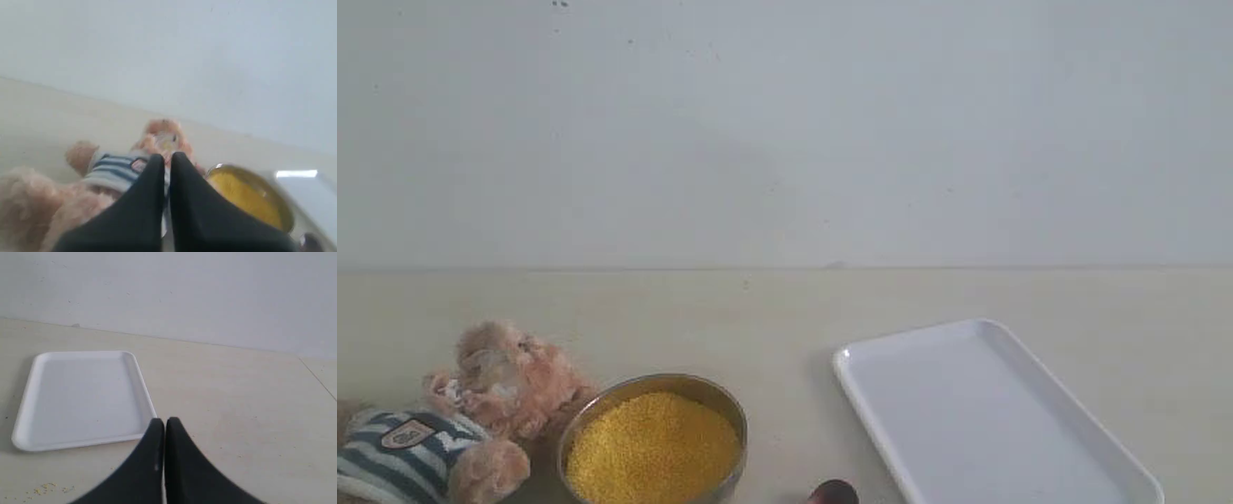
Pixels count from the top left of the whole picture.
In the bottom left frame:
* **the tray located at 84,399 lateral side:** Left
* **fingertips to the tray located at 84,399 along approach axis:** 28 centimeters
